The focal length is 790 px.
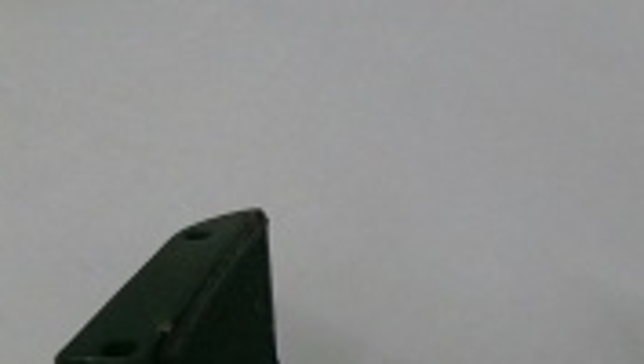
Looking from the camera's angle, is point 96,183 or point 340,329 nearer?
point 340,329

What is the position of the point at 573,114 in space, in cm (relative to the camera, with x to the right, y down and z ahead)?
(5.7, -1.5, 17.5)

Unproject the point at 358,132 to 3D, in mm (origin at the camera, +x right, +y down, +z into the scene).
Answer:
(9, -11, 174)

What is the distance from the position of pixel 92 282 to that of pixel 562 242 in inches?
3.44

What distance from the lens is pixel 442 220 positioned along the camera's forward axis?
155 millimetres

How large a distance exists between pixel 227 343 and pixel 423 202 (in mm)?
83

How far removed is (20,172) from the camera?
17.2 centimetres

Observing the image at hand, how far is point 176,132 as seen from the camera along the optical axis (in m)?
0.18

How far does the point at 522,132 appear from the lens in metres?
0.17

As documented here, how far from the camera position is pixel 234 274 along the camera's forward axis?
8.5 cm

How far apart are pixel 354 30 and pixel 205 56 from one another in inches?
1.44

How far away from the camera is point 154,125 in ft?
0.59

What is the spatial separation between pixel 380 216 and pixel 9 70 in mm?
97

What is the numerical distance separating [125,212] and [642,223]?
10.2 centimetres

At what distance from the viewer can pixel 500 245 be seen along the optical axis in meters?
0.15

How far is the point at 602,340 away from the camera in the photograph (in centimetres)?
13.1

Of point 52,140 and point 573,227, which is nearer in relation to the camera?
point 573,227

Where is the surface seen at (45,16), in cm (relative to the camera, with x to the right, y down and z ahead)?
(-6.7, -4.1, 21.3)

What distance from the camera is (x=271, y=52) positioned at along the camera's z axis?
197 millimetres

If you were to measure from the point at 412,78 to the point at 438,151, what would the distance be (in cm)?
2.6
